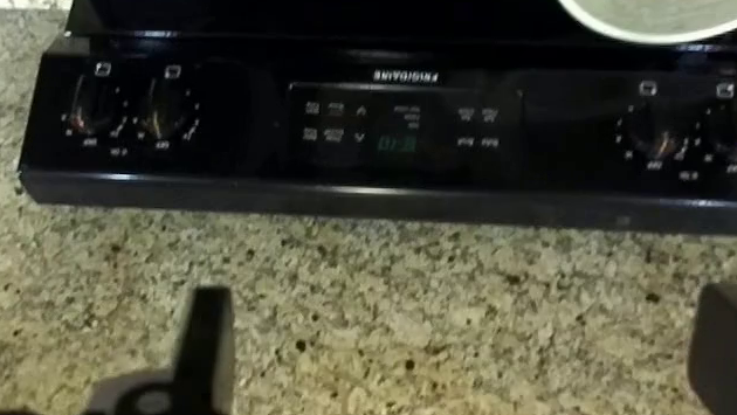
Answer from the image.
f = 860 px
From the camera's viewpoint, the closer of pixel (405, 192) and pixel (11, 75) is pixel (405, 192).
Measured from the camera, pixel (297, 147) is 855 mm away.
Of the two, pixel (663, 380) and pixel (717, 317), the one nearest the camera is pixel (717, 317).
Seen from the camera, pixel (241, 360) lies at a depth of 800 mm.
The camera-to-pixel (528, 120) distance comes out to 870 mm.
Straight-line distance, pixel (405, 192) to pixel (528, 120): 144 mm.
